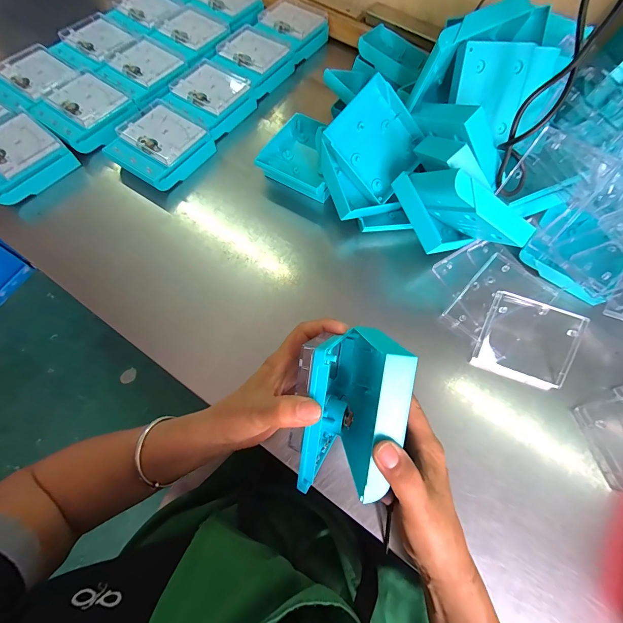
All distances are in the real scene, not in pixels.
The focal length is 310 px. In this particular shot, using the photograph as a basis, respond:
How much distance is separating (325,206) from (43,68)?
19.34 inches

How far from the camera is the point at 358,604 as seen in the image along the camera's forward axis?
1.110 ft

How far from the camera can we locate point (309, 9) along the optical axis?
559 millimetres

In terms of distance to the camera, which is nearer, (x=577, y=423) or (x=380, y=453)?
(x=380, y=453)

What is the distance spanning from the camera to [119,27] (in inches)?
20.57

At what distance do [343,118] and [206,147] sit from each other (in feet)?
0.68

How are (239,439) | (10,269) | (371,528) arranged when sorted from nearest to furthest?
(239,439) → (371,528) → (10,269)

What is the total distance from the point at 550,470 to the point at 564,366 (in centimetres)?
11.3

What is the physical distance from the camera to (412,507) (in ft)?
0.68

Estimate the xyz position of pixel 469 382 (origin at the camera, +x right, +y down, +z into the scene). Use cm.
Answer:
(18.4, 8.2, 35.8)

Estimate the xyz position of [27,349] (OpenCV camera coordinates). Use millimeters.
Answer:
(-1028, 137, 1117)

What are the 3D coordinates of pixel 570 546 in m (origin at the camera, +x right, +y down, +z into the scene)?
(0.252, 0.229, 0.300)

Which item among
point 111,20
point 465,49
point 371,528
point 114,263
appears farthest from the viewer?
point 111,20

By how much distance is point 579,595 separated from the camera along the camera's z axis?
0.927 feet

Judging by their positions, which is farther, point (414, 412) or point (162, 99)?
point (162, 99)

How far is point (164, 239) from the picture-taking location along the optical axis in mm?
429

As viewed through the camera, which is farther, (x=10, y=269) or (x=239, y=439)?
(x=10, y=269)

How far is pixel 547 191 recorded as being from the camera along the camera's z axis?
372 millimetres

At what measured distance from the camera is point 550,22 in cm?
36.3

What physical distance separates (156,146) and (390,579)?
0.71 metres

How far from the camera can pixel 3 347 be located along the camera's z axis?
1105 millimetres

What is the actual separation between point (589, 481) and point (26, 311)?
1.60m

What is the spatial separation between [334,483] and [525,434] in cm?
21.1
